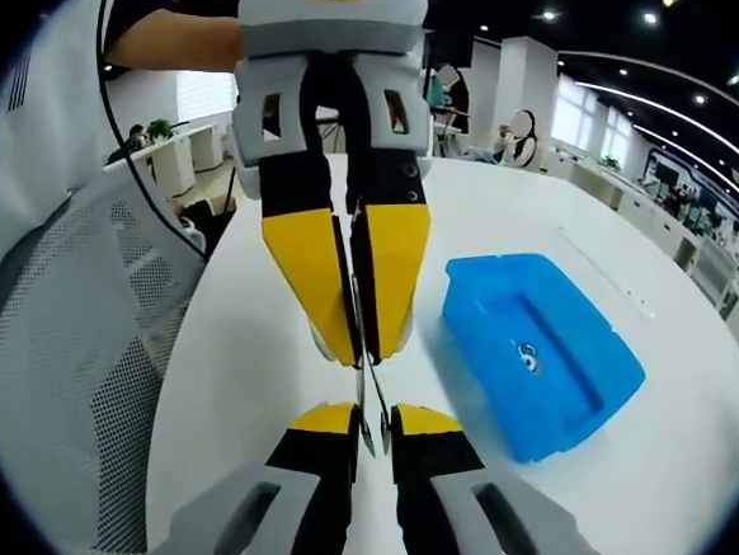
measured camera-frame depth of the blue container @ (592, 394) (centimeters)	15.5
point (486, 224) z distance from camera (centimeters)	40.2
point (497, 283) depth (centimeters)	23.8
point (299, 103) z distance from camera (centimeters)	8.2
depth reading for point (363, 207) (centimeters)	7.9
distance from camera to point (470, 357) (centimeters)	19.0
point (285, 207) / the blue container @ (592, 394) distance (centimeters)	26.1
